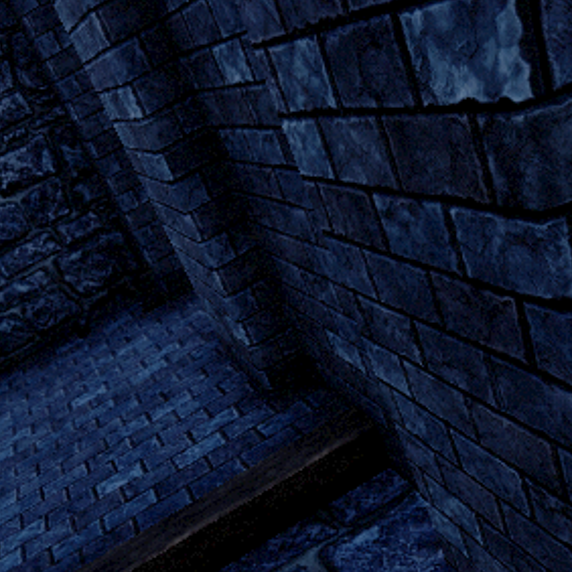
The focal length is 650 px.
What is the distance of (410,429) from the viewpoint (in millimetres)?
2259

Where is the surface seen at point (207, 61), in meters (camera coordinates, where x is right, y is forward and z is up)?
(-0.39, 3.15, 1.01)

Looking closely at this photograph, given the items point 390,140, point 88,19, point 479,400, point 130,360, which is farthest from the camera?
point 130,360

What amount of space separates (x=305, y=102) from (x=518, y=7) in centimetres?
75

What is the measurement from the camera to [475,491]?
2033 mm

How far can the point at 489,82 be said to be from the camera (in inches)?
45.6

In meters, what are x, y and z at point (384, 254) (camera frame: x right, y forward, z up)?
(0.24, 1.79, 0.07)

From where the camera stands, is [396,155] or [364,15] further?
[396,155]

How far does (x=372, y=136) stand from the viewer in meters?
1.56

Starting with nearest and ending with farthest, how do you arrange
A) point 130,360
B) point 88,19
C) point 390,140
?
point 390,140 → point 88,19 → point 130,360

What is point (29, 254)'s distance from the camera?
21.8ft

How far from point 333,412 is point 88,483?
1.76 m

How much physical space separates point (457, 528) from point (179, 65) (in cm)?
262

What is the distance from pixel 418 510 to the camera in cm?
346

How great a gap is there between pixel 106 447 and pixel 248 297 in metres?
1.64

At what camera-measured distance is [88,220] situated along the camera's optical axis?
6833mm

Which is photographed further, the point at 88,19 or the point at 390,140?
the point at 88,19

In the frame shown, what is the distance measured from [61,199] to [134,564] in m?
4.46

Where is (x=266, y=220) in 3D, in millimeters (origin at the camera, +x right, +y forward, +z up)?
(-126, 3551, 331)

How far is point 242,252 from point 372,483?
155cm

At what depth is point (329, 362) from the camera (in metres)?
3.83

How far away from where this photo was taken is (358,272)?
6.56 ft
